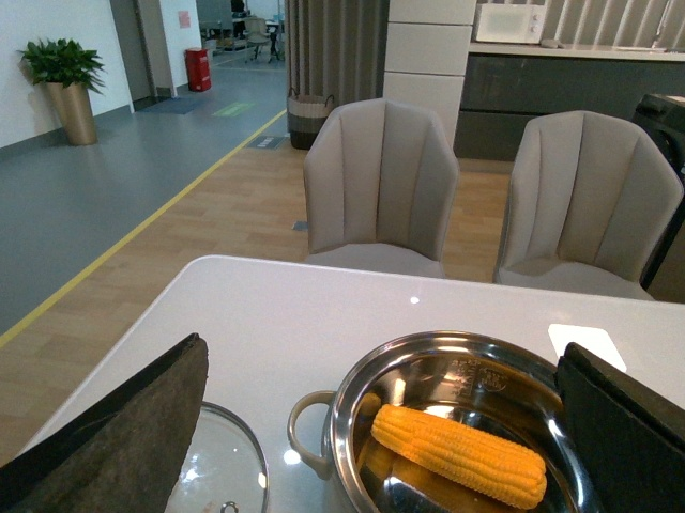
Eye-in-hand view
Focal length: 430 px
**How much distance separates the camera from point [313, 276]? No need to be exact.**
31 inches.

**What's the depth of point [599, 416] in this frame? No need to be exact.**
3 inches.

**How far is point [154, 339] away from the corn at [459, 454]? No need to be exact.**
18 inches.

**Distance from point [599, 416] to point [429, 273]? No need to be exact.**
50 inches.

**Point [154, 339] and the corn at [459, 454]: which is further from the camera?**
Point [154, 339].

